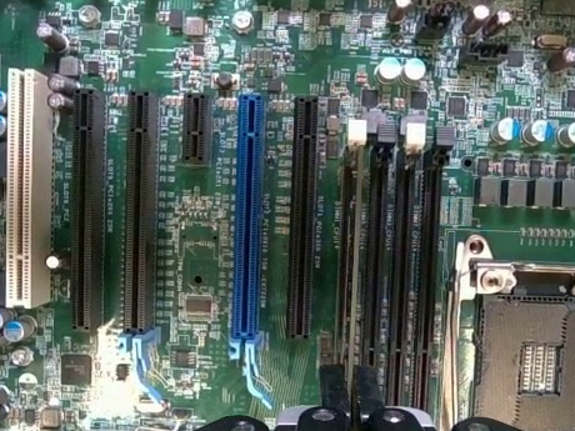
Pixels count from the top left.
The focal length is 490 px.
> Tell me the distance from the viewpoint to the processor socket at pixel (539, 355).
7.5 in.
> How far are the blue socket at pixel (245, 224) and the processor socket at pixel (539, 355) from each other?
4.9 in.
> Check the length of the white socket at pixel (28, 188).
3.3 in.
